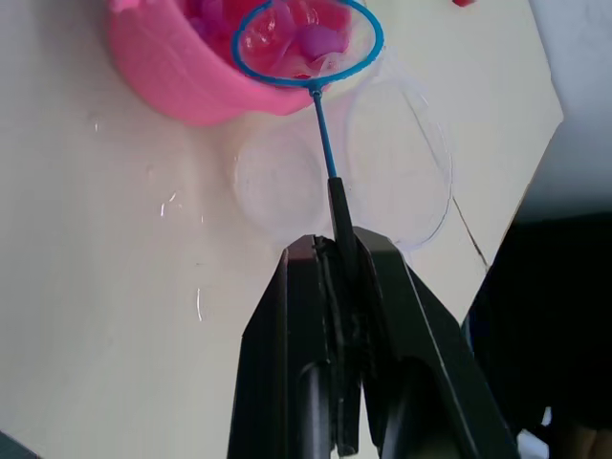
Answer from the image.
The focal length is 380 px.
[request] Need depth of pixel <322, 246> from the camera. Use centimeters.
[reply] Approximately 8.3 centimeters.
[request] Does pixel <598, 38> appear closer to the camera than pixel <144, 229> in this picture?
[reply] No.
[request] Which of these is closer to the viewer: pixel <89, 121> or pixel <541, 55>?
[reply] The nearer one is pixel <89, 121>.
[request] What's the depth of pixel <5, 338> in this frame? Use centimeters.
[reply] Somewhere near 15.5 centimeters.
[request] Find the distance between pixel <109, 107> and the camera. Use centimeters.
[reply] It's roughly 18.0 centimeters from the lens.
[request] For the log: distance between pixel <109, 107> and pixel <541, 55>? Use centimeters.
[reply] I'd say 67.2 centimeters.
[request] what's the real distance pixel <5, 338> to pixel <144, 229>
Use centimeters.
[reply] 7.3 centimeters or so.
